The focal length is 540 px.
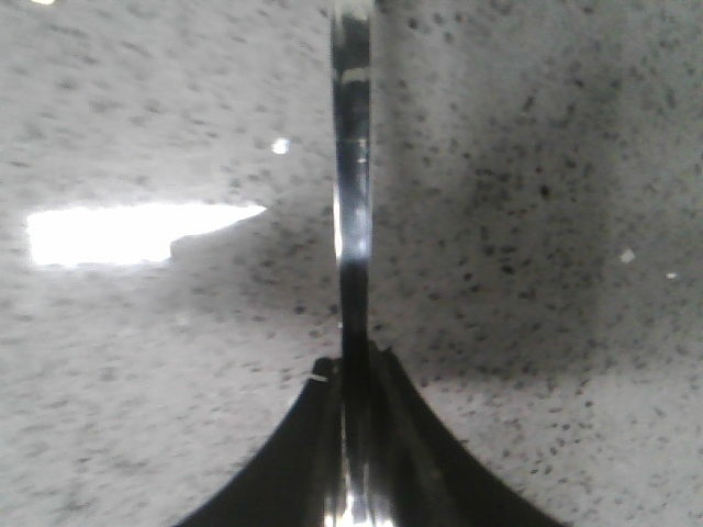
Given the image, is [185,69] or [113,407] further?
[113,407]

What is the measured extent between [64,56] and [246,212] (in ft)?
0.170

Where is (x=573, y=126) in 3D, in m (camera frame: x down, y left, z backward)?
(-0.028, -0.052, -0.125)

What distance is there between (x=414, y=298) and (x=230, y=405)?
0.191 feet

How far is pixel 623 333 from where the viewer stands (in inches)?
5.54

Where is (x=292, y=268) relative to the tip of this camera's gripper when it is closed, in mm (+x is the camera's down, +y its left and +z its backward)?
(-27, 17, -19)

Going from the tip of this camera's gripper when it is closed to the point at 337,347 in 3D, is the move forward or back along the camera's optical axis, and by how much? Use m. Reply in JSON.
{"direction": "forward", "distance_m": 0.025}

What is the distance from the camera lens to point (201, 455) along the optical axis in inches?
5.97

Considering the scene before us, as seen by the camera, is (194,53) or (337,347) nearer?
(194,53)

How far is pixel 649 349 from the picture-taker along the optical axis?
5.59 inches

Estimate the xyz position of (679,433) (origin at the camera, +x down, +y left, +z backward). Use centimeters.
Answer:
(5.0, -9.1, -15.0)

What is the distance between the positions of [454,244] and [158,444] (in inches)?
3.84

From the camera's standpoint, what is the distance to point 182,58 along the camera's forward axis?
0.395 ft

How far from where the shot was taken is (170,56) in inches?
4.74

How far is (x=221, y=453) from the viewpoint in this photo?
15.2 cm

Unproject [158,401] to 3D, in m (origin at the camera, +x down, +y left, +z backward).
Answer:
(0.041, 0.051, -0.147)

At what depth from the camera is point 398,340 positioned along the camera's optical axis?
0.463 ft

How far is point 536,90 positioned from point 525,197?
0.024m

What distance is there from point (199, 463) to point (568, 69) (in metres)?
0.139

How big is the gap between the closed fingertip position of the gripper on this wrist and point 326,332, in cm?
2.8

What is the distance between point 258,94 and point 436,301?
0.217 ft

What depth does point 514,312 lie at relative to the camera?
139 mm

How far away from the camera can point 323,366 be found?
0.108m

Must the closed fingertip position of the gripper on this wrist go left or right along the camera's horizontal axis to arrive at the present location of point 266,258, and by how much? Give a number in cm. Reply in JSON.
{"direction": "left", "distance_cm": 2.3}
